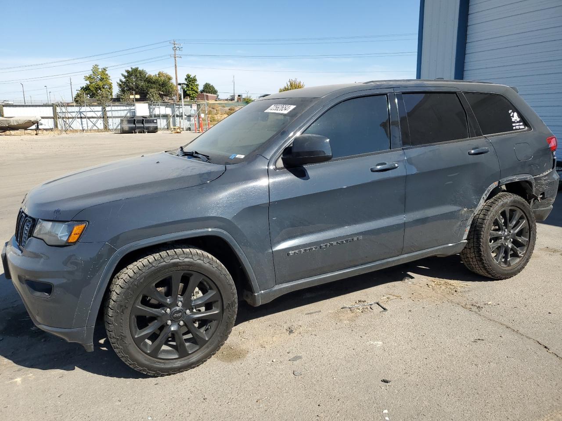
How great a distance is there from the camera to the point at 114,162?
3.98 m

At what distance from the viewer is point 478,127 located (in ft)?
13.4

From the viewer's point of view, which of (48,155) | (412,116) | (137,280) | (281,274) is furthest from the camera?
(48,155)

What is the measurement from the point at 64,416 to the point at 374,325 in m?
2.19

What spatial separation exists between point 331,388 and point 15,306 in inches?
114

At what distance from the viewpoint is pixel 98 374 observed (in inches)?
116

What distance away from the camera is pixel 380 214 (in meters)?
3.46

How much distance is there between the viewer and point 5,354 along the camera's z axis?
125 inches

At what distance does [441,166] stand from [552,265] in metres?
2.02

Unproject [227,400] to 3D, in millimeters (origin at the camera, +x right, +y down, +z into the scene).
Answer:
(-316, 1127, 2650)

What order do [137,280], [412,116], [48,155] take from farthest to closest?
1. [48,155]
2. [412,116]
3. [137,280]

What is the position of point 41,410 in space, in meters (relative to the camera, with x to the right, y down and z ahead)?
(-1.38, 1.16, 2.59)

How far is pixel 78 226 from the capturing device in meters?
2.61

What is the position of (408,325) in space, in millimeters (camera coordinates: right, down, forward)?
(988, 890, 3469)

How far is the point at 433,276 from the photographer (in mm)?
4457

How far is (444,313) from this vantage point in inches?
144

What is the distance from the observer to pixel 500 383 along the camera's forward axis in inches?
108

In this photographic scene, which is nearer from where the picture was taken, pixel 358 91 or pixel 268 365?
pixel 268 365

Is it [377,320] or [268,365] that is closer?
[268,365]

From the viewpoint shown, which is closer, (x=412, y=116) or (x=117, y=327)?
(x=117, y=327)

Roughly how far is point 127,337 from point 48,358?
85 centimetres

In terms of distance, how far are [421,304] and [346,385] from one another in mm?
1374

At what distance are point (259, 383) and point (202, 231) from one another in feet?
3.35
